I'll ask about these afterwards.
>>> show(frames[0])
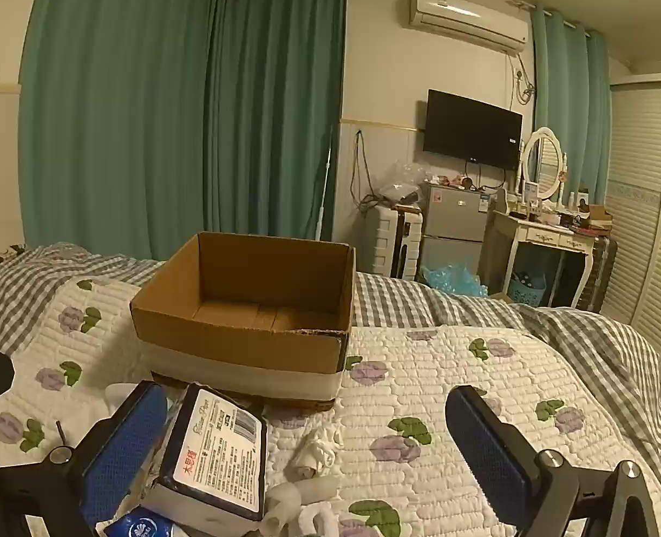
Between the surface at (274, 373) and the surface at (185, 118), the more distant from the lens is the surface at (185, 118).
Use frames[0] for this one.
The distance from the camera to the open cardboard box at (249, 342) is 11 in.
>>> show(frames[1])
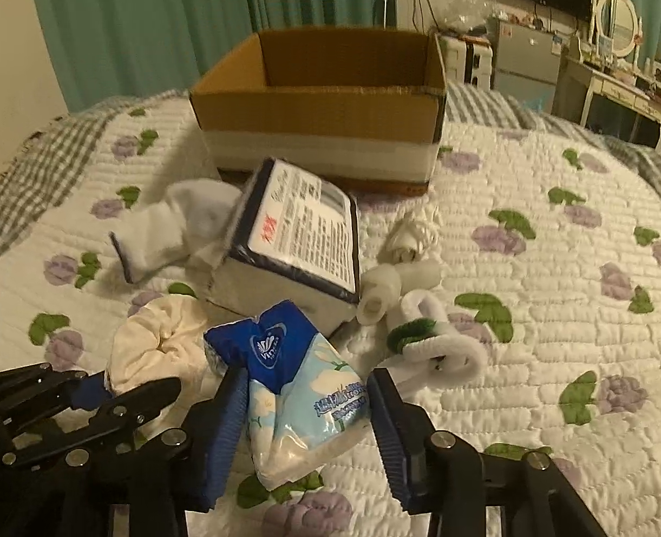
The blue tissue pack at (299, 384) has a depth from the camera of 4 in.
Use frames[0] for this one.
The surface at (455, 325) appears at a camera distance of 19 in.
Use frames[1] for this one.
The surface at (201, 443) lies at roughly 3 in from the camera.
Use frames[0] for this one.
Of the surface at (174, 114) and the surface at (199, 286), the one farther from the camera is the surface at (174, 114).
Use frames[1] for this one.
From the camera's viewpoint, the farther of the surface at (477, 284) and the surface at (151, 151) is the surface at (151, 151).
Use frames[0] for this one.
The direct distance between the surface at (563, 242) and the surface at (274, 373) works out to 88 in.
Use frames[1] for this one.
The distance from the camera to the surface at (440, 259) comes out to 10 in.
